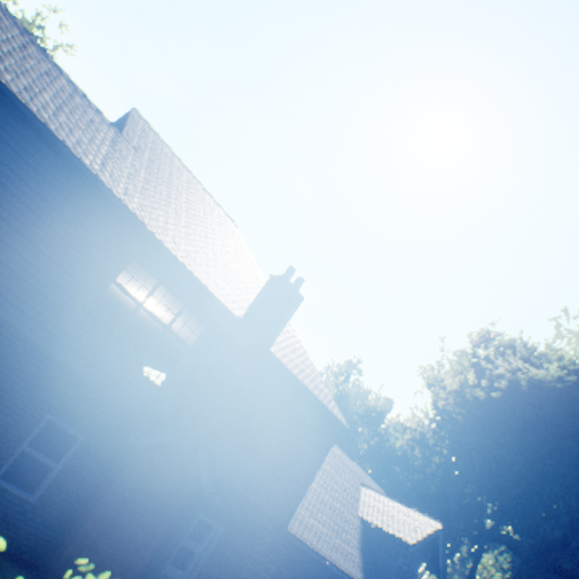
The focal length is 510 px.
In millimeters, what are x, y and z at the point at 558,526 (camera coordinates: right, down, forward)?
(25260, 22138, 49024)

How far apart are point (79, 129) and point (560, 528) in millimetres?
51407

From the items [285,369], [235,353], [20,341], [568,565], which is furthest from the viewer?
[568,565]

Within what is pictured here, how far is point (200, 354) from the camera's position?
13.5m

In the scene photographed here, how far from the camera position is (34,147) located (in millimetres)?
10650

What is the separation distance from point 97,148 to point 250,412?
14.0 meters

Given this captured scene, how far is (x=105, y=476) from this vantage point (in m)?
12.1

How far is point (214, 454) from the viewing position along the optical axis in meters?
14.1

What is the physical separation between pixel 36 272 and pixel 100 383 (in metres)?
2.89

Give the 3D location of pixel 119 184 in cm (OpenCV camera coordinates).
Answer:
(-400, -250, 1209)

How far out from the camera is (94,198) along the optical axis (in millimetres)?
11504

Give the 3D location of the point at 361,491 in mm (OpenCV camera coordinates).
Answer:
(3211, 8983, 23460)

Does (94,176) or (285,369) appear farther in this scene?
(285,369)

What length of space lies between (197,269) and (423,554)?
51.1ft

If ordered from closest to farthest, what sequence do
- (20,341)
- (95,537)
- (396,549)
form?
(20,341) → (95,537) → (396,549)

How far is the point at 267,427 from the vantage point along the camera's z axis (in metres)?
18.9

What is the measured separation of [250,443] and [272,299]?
1222cm

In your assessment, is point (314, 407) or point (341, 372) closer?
point (314, 407)

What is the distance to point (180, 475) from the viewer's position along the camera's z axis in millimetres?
12775

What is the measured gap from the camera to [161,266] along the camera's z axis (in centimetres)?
1266

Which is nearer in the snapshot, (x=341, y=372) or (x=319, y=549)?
(x=319, y=549)

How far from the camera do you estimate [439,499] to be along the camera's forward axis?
46208 mm

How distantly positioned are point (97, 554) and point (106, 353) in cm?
432
